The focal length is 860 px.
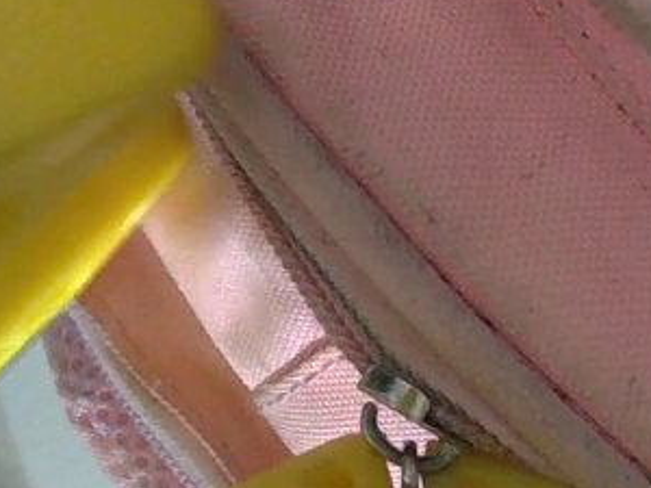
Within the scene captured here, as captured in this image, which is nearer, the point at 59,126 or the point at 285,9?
the point at 59,126

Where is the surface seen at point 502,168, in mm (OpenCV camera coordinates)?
(16, -7, 74)

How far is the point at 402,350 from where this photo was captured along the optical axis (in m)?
0.080

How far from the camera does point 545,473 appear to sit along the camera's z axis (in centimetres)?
7.9

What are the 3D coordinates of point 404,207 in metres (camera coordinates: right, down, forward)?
(0.007, -0.003, 0.077)

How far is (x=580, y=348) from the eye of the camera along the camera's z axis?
0.075 meters

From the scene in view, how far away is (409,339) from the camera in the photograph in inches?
3.16

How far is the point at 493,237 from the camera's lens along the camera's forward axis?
7.5cm

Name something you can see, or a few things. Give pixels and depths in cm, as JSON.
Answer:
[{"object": "student bag", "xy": [621, 92], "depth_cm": 7.1}]

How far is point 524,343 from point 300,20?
0.035m

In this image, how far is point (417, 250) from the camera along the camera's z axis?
0.255ft

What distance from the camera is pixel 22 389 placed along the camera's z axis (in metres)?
0.243

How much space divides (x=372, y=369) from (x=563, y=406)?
18 millimetres

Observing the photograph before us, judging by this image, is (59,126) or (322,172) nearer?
(59,126)

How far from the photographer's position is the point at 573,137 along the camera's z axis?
0.240 ft

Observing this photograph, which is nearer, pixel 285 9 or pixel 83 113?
pixel 83 113
